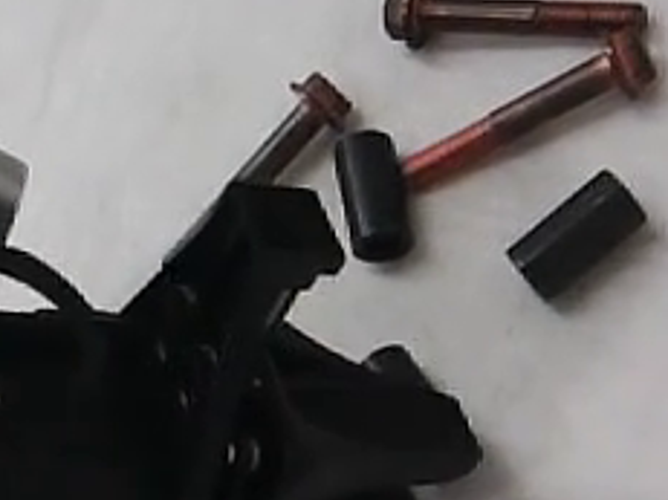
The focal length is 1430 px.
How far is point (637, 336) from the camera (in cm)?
36.3
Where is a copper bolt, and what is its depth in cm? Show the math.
Pixel: (623, 67)
Edge pixels: (417, 189), (645, 53)
Size in the image = √((645 − 417)² + (189 − 53)²) = 265 px
True size ≈ 7.0 cm
Distance = focal length × true size ÷ size in the image = 1430 × 7.0 ÷ 265 = 37.8 cm
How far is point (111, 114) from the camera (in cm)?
45.0
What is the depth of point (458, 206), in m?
0.394
